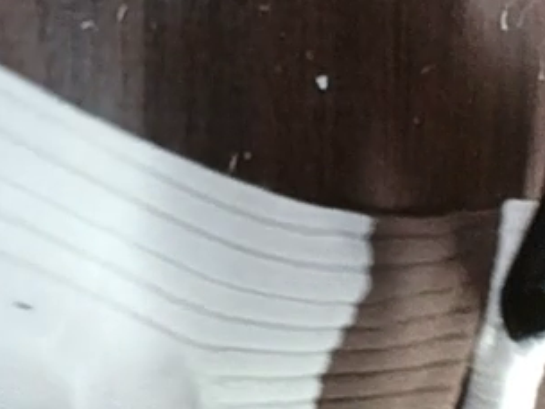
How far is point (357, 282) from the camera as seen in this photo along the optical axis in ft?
0.450

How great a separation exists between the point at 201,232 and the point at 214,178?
0.011 metres

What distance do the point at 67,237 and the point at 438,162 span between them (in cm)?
9.3

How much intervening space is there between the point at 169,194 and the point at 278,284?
31 millimetres

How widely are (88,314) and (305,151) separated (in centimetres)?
5.6

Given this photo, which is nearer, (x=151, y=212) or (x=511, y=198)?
(x=151, y=212)

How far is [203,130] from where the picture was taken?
0.114m

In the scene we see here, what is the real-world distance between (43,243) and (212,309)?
3.6cm

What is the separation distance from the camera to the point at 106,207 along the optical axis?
10.5 cm

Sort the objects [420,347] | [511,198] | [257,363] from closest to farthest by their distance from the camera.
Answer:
[257,363]
[420,347]
[511,198]

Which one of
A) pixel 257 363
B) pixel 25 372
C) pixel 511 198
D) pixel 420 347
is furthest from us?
pixel 511 198

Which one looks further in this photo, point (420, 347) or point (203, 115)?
point (420, 347)

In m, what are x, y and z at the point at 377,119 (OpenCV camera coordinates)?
(0.024, -0.019, 0.137)

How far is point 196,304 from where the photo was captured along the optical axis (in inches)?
4.57

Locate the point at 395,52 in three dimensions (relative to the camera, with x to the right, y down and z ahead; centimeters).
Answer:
(2.9, -3.5, 13.8)

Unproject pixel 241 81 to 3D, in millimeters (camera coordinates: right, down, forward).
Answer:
(-6, -24, 118)

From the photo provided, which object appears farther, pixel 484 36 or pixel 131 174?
pixel 484 36

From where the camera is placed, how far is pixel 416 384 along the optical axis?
0.145m

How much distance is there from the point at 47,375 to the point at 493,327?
112mm

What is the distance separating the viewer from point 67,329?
103 millimetres

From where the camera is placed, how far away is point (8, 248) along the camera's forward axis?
96 mm

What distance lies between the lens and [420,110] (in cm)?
14.4

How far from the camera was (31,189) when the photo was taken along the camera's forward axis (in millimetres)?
98
